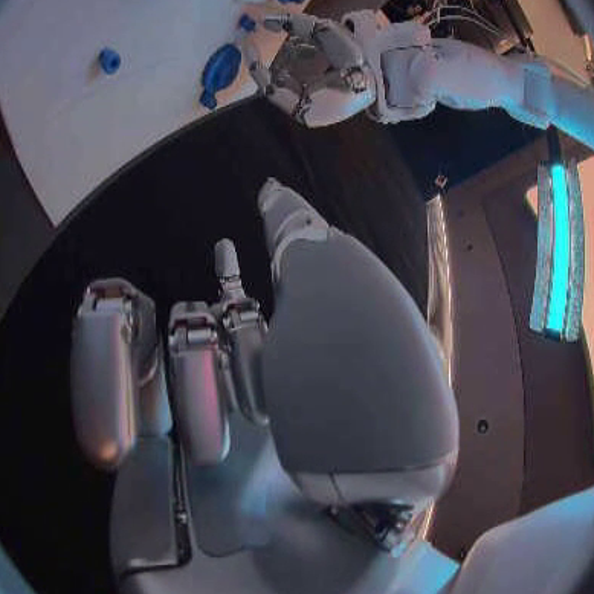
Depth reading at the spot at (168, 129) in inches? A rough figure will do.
approx. 8 inches

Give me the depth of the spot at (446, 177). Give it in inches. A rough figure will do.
approx. 85 inches

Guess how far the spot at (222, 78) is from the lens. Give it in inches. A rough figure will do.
approx. 8 inches

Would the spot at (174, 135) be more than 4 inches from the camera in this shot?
yes

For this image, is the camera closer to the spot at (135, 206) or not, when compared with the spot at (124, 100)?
no

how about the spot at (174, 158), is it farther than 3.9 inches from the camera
yes

